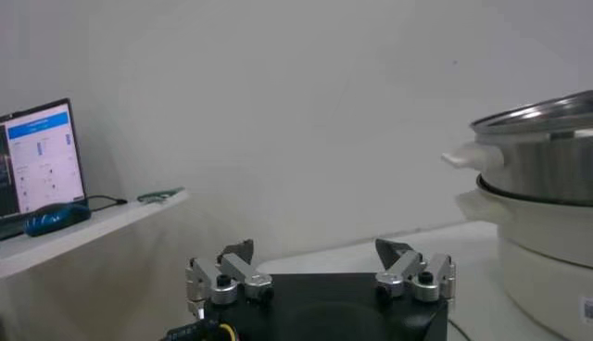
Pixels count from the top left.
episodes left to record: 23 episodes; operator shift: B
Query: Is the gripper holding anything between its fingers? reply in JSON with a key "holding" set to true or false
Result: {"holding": false}
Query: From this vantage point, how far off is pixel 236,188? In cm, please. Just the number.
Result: 72.8
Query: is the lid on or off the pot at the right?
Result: The lid is on the pot.
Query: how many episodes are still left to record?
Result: There are 23 episodes left to record.
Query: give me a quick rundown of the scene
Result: A gripper with two metal-jointed fingers sits at the bottom, facing a plain pale wall. On the left, a white shelf holds a laptop, a dark blue mouse and a small greenish item. On the right is a stacked steel and white pot with a lid, next to a white surface.
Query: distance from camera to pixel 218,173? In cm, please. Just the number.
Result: 73.0
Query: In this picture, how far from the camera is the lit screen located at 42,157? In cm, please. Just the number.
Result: 70.0
